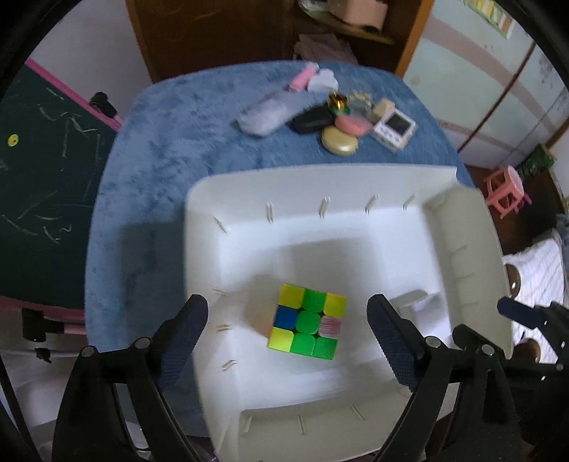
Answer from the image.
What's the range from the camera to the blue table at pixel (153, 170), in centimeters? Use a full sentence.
The blue table at pixel (153, 170) lies at roughly 26.1 centimeters from the camera.
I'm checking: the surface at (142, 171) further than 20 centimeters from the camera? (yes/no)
yes
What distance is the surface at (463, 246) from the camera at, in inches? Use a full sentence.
From the viewpoint of this photo, the surface at (463, 246) is 8.1 inches away.
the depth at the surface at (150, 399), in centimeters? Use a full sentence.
Measured from the camera, the surface at (150, 399) is 4.3 centimeters away.
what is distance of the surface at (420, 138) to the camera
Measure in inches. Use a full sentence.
From the lens, the surface at (420, 138) is about 12.1 inches away.
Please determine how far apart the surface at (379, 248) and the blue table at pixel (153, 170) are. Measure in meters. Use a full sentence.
distance from the surface at (379, 248) to the blue table at pixel (153, 170) is roughly 0.315 meters
